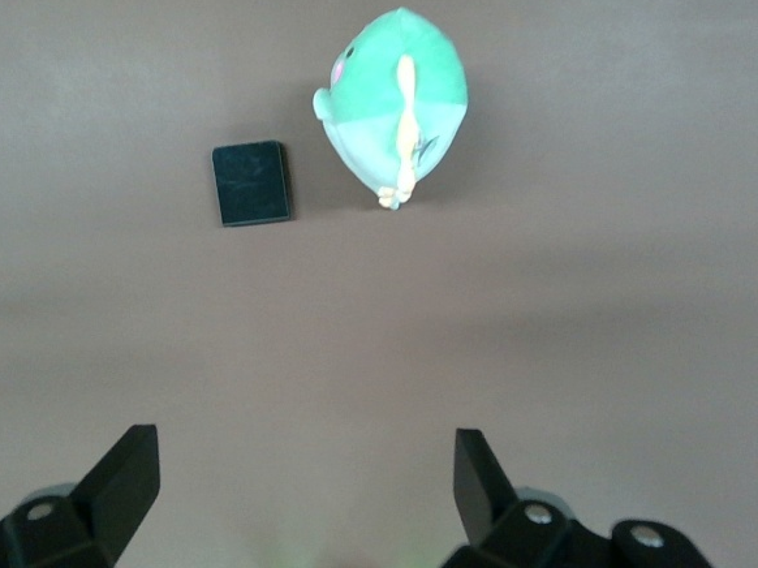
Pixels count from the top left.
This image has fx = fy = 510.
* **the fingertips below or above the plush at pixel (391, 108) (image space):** below
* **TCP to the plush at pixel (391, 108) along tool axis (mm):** 202
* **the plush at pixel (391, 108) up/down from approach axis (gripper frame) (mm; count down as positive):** -140
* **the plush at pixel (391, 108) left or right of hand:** right
